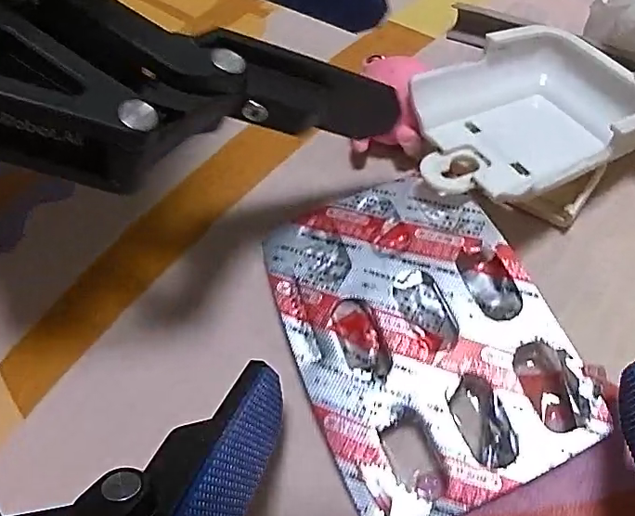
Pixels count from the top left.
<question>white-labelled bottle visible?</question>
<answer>No</answer>
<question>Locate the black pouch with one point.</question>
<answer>Can't see any black pouch</answer>
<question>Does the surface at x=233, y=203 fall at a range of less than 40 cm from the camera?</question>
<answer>Yes</answer>
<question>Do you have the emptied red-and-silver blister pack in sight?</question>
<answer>Yes</answer>
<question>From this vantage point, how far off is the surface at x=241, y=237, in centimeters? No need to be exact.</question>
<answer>17 cm</answer>
